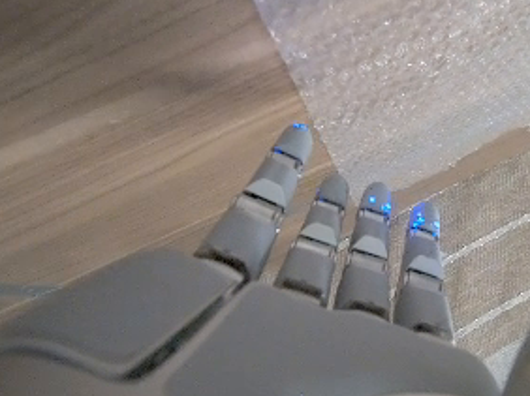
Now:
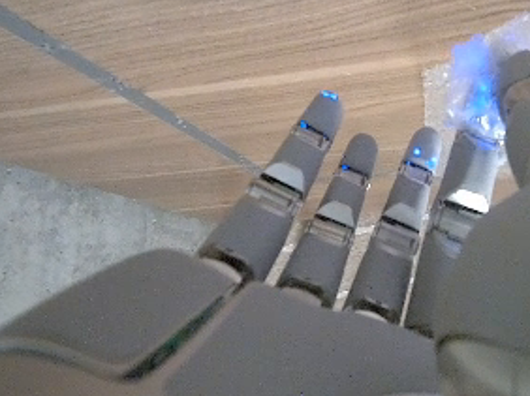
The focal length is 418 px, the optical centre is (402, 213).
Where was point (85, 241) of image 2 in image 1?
out of view
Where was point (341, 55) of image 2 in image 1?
[80, 94]
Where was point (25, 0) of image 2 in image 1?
out of view
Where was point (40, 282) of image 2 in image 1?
out of view
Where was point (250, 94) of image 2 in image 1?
out of view
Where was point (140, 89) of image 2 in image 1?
out of view
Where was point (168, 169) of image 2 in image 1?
out of view
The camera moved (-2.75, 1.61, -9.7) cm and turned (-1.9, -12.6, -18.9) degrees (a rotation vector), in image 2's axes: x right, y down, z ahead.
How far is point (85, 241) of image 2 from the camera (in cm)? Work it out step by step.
In image 1: out of view, so can't triangulate
Estimated depth ≈ 53.7 cm
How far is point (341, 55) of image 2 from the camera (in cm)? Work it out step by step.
In image 1: (80, 94)
Lens distortion: small, but non-square pixels can throw off triangulation
Estimated depth ≈ 28.9 cm
